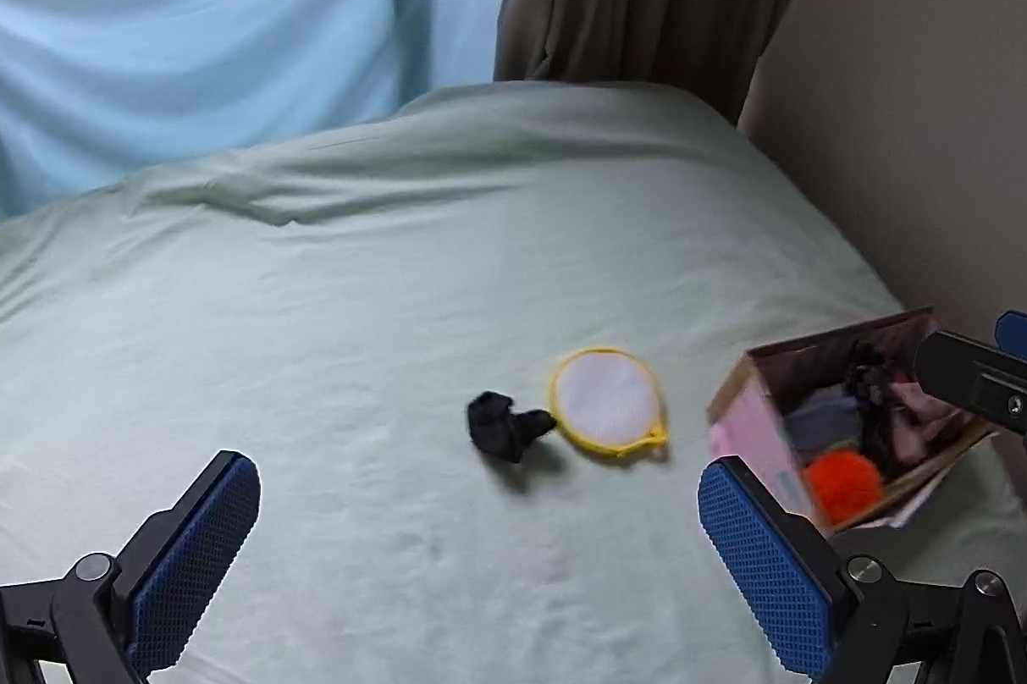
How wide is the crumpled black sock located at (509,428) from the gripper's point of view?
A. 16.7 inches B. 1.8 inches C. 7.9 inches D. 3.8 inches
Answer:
B
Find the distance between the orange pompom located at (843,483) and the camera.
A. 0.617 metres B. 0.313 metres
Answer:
B
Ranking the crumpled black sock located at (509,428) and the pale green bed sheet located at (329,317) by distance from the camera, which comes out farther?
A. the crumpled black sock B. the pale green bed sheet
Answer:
B
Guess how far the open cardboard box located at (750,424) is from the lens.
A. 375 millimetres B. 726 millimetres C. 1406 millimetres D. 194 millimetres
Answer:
A
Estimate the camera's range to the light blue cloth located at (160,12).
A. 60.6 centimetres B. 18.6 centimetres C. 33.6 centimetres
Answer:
A
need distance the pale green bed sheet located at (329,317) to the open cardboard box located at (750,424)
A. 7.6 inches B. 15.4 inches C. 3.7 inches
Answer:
B
